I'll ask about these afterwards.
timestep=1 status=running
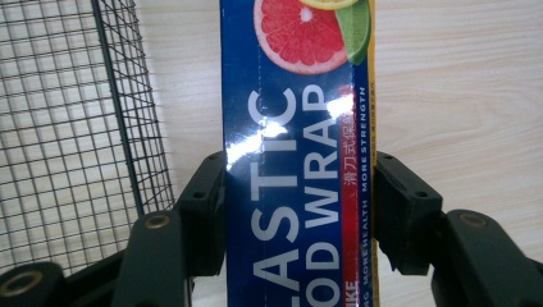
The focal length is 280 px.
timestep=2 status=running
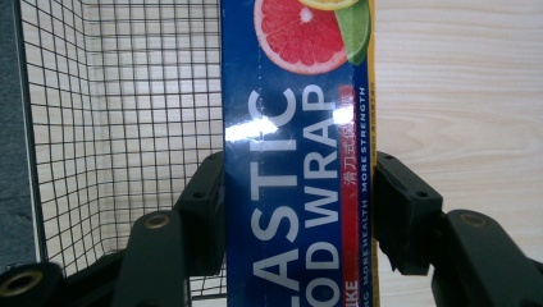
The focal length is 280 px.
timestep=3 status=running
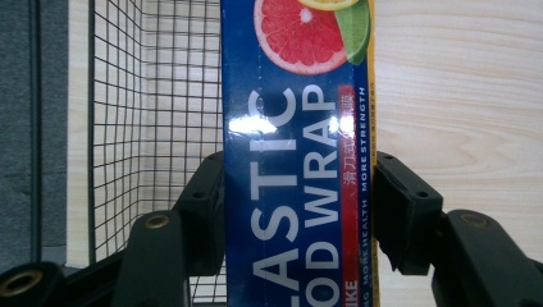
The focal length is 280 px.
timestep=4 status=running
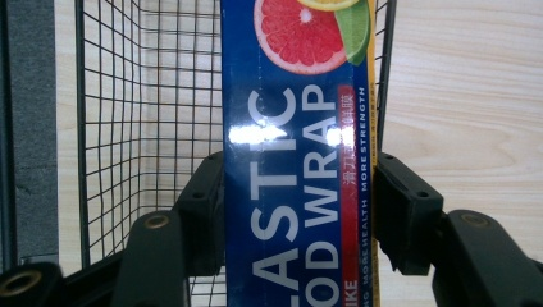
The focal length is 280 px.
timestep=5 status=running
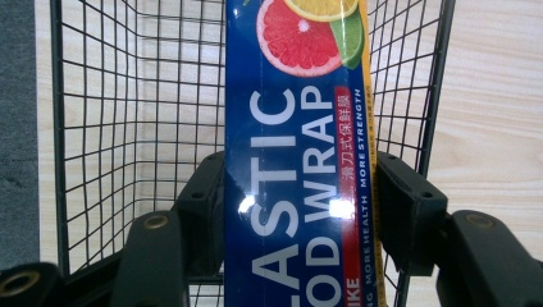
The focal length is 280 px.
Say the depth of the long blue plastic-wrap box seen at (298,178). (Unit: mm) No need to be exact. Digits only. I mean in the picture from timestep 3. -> 72
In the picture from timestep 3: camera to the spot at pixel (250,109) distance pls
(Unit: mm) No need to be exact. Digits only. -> 72
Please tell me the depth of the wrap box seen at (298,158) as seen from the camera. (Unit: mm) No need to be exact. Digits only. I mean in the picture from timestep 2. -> 72
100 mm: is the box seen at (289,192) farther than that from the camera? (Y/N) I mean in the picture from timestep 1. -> N
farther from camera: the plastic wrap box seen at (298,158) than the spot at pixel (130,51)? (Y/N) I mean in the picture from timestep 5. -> N
